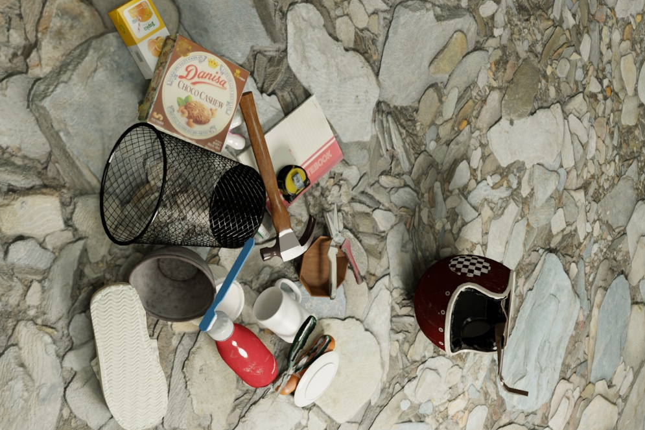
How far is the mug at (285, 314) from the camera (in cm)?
114.9
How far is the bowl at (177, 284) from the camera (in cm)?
98.4
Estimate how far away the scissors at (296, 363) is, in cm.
112.0
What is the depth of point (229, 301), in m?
1.02
